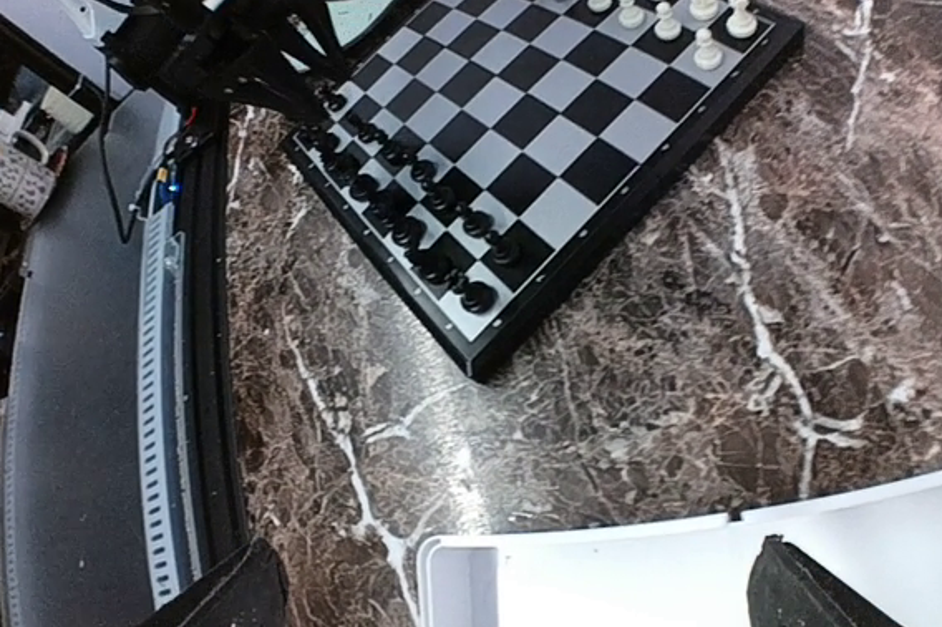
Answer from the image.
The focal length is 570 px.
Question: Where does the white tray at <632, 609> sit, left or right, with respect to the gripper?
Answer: right

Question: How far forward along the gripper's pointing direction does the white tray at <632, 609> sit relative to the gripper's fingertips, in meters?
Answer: 0.081 m

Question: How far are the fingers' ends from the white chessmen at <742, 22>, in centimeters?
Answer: 31.7 cm

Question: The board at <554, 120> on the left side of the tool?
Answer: no

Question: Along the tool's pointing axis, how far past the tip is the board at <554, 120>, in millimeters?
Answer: 274 mm

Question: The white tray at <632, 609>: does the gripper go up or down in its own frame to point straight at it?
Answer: down

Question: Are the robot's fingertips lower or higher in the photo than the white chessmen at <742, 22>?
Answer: lower

